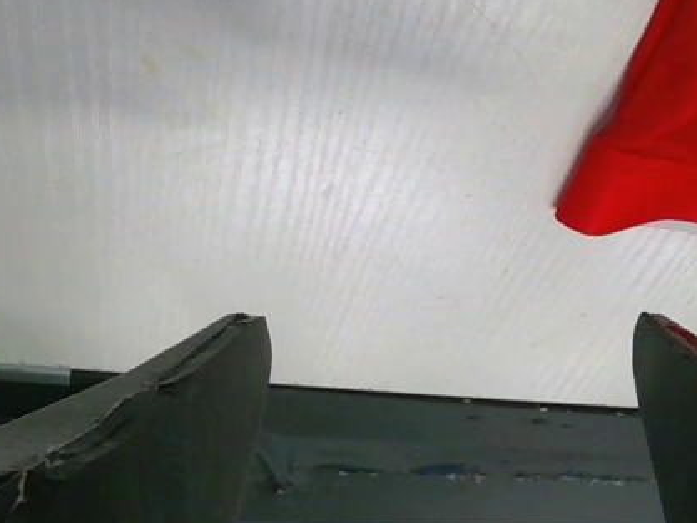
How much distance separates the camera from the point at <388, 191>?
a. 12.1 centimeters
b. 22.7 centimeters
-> b. 22.7 centimeters
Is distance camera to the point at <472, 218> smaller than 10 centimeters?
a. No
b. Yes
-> a. No
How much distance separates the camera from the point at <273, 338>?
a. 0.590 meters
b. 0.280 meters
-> b. 0.280 meters
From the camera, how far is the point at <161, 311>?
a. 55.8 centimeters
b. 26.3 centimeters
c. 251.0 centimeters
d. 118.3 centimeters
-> b. 26.3 centimeters
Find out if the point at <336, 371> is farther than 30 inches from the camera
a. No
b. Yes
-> a. No
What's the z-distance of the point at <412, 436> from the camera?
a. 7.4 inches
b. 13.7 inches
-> b. 13.7 inches
